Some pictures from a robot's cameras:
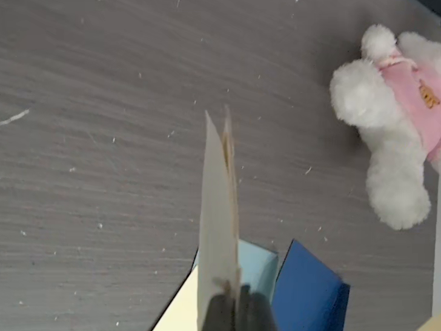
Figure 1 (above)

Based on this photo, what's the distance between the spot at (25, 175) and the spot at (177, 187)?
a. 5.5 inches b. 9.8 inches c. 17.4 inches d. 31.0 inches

a.

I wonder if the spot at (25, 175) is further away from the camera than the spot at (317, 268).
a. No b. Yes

a.

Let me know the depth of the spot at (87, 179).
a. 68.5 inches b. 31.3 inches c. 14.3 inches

c.

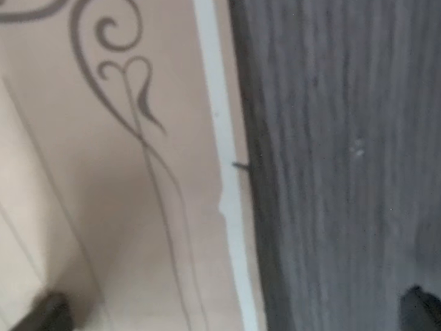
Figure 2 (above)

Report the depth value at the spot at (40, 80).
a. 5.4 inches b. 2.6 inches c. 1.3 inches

b.

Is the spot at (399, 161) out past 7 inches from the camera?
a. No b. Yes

a.

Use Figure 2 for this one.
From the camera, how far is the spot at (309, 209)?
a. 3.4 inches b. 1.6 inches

a.

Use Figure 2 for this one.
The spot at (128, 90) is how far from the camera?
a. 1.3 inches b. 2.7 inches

b.

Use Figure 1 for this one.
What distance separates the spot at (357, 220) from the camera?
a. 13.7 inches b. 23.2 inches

b.

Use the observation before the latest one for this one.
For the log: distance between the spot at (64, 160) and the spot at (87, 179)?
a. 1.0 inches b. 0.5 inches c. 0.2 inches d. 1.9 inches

a.

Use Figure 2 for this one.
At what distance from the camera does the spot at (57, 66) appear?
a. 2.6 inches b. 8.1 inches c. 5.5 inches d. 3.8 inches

a.

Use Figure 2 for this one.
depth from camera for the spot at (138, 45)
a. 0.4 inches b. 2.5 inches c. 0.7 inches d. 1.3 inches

b.

